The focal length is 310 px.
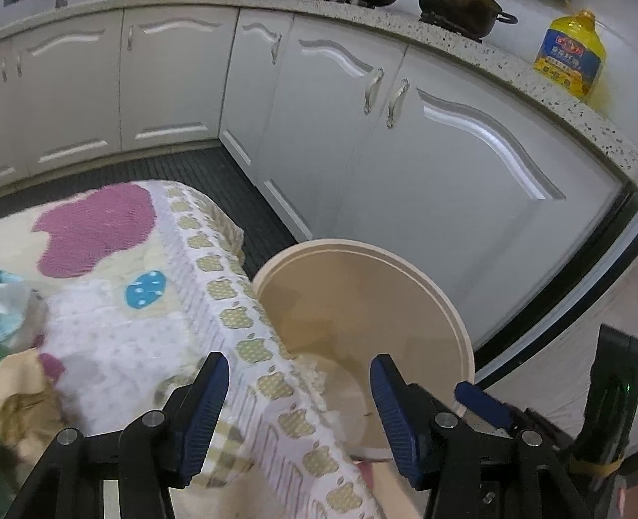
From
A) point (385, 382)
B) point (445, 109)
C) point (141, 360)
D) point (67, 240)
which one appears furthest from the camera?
point (445, 109)

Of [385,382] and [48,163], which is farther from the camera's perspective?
[48,163]

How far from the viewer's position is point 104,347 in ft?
0.50

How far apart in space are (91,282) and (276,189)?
2.823 feet

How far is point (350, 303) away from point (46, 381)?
0.40m

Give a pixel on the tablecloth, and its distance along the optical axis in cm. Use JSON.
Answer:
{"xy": [223, 290], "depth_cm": 20.8}

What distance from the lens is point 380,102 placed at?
567mm

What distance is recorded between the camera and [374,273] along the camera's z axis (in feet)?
1.36

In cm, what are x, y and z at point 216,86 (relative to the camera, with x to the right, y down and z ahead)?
(-42.9, -77.1, 114.4)

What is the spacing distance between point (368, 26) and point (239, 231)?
1.720 ft

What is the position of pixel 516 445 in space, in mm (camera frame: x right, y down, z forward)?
(57, 50, 61)

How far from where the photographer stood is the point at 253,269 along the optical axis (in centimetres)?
89.3

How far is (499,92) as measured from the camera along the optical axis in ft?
1.20

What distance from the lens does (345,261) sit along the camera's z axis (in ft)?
1.32

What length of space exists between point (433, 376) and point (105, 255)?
1.275ft

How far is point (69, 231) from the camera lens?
20.5 cm

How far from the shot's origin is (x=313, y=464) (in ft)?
0.47

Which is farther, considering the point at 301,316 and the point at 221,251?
the point at 301,316
